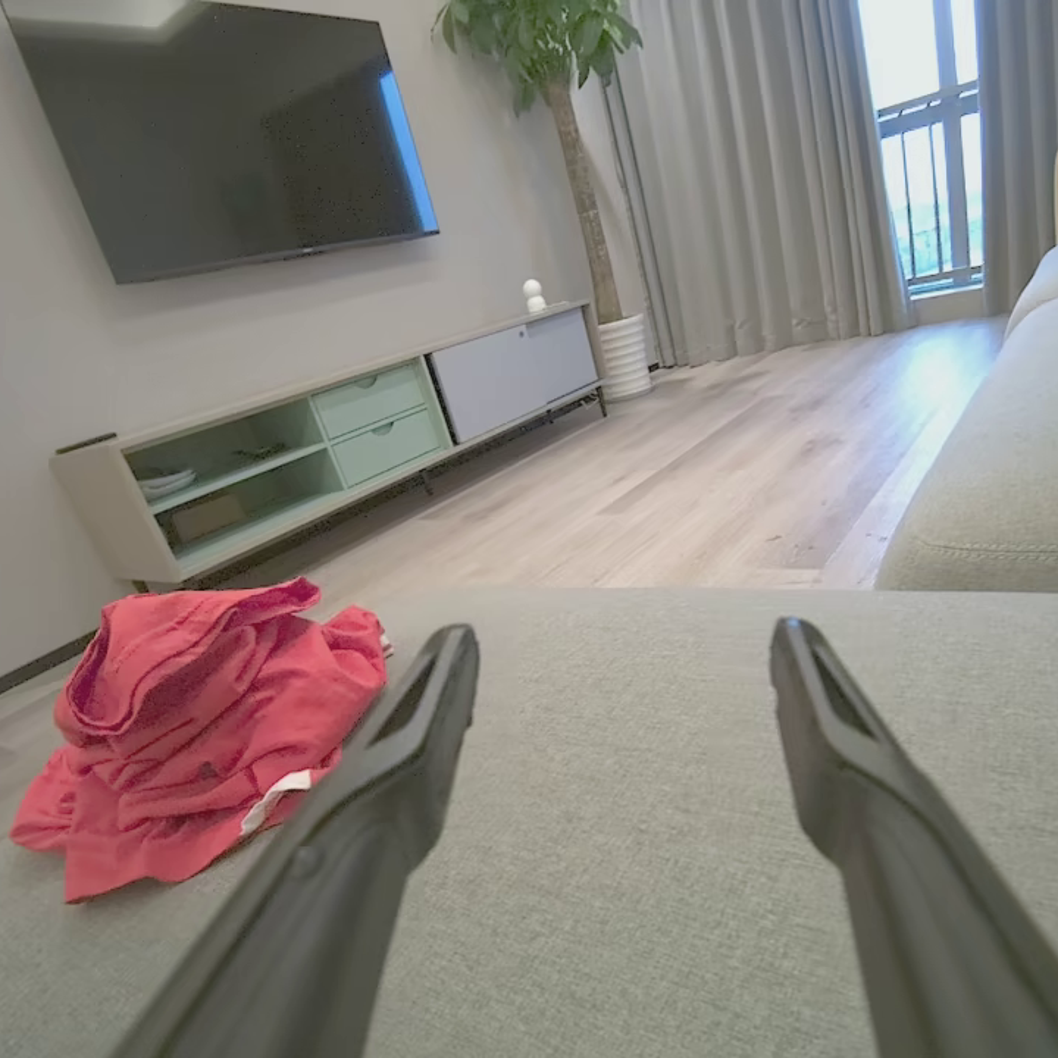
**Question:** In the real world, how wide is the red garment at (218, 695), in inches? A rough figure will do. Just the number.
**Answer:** 4

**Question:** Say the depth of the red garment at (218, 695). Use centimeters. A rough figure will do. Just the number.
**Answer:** 37

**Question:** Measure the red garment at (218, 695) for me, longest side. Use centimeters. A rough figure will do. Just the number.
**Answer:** 17

